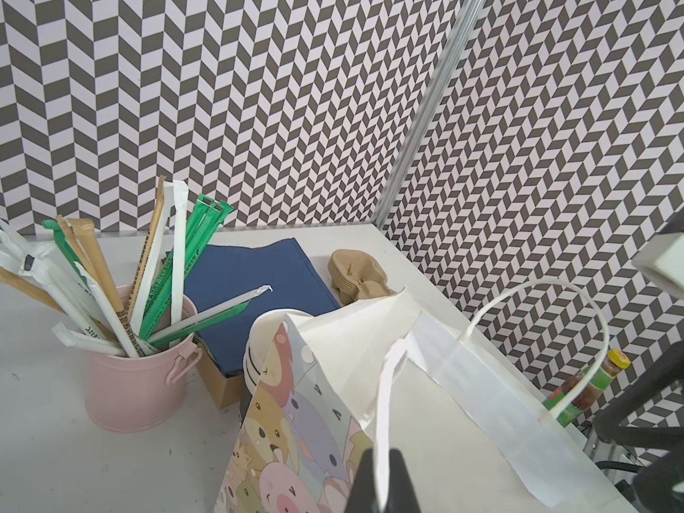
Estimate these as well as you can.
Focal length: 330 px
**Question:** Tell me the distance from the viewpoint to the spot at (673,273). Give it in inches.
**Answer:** roughly 6.1 in

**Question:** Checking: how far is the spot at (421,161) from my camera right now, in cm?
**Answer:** roughly 94.1 cm

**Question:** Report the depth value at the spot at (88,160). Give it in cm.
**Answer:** roughly 51.4 cm

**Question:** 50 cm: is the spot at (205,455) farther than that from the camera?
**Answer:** no

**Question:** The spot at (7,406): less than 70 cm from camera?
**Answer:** yes

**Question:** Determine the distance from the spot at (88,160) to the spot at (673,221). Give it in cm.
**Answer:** roughly 64.8 cm

